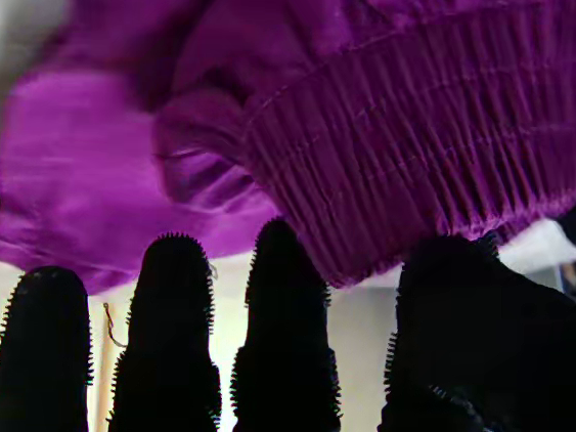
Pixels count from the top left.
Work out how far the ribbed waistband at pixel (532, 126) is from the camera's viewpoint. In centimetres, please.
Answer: 10.6
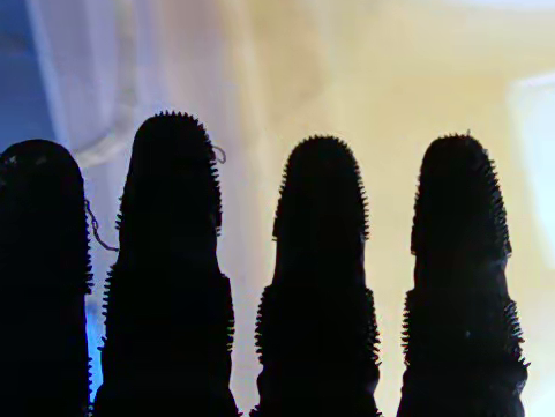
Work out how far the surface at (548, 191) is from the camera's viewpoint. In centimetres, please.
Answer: 55.7
